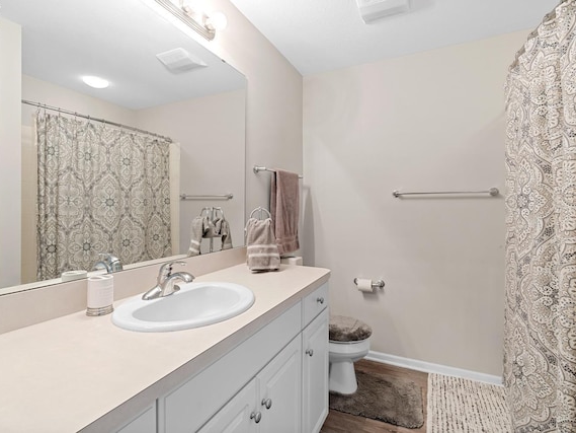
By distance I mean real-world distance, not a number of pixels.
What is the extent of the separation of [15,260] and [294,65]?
2.14 m

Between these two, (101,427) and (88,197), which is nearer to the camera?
(101,427)

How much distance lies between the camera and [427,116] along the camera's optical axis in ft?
6.85

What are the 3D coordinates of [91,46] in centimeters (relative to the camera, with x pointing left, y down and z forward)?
(69, -60, 105)

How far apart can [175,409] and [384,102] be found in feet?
7.30

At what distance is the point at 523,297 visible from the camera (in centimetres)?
137

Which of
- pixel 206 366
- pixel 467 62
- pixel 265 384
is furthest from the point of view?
pixel 467 62

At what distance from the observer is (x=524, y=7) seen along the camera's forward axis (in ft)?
5.44

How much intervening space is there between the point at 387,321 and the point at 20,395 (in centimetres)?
214

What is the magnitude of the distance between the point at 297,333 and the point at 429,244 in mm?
1334

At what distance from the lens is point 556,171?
1.08 metres

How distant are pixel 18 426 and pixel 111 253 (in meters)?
0.72

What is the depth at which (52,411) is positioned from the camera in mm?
489

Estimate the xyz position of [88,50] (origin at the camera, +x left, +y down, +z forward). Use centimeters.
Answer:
(70, -58, 104)

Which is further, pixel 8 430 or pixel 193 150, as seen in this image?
pixel 193 150

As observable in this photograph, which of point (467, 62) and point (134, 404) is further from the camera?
point (467, 62)

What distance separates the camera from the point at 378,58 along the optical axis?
2.20 meters

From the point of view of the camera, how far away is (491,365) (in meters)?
1.95

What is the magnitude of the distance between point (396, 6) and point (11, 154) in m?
1.86

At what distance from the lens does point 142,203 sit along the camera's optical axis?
1.23 meters

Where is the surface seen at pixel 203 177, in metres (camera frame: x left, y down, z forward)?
(0.43, -0.20, 1.53)

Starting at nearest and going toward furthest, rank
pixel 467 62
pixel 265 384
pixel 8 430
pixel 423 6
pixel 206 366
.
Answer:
1. pixel 8 430
2. pixel 206 366
3. pixel 265 384
4. pixel 423 6
5. pixel 467 62

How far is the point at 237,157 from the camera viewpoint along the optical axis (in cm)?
174
